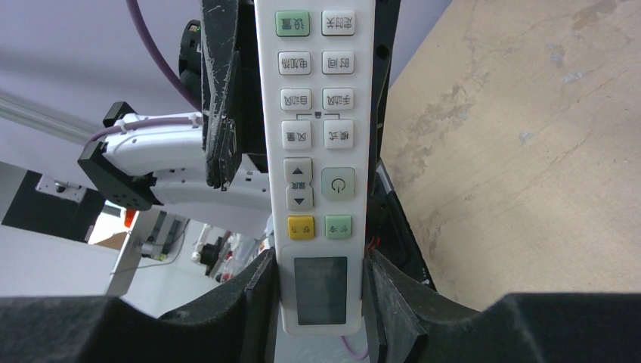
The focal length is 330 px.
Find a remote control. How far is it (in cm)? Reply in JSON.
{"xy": [314, 33], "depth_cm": 9.7}
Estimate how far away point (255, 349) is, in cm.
8.4
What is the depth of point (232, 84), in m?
0.147
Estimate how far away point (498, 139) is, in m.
0.376
